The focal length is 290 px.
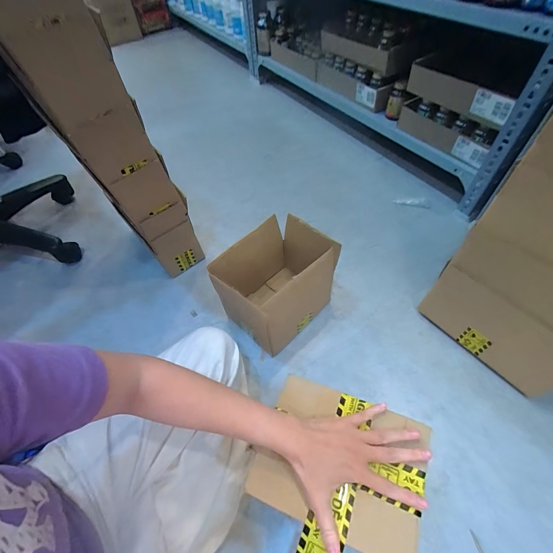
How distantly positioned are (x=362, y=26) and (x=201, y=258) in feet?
3.121

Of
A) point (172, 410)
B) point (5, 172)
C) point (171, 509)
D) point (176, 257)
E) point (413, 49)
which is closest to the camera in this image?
point (172, 410)

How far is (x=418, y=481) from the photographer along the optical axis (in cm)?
35.0

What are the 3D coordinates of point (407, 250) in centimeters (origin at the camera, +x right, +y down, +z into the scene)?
(35.3, -7.1, 79.1)

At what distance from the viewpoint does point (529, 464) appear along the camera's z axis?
1.614ft

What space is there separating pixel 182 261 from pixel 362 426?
556 millimetres

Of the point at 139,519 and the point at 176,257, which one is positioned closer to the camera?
the point at 139,519

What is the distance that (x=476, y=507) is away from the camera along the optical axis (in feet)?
1.551

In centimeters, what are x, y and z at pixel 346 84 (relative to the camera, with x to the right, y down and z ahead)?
(24.9, -68.7, 105.3)

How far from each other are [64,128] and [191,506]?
22.16 inches

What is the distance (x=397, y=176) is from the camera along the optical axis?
99.3 cm

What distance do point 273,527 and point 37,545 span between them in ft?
1.242

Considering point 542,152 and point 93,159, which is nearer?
point 542,152

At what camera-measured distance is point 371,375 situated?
60.4cm

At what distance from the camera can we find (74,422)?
266 millimetres

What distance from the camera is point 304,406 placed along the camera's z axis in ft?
1.339

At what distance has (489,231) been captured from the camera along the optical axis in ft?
1.561

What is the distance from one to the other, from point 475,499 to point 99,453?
23.27 inches

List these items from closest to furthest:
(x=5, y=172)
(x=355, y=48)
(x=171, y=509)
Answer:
1. (x=171, y=509)
2. (x=355, y=48)
3. (x=5, y=172)

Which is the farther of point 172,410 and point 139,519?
point 139,519

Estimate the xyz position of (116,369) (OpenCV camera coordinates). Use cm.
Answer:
(-18.1, 10.5, 33.3)

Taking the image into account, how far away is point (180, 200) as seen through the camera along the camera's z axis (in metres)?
0.611

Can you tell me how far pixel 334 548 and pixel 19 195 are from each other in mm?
1105
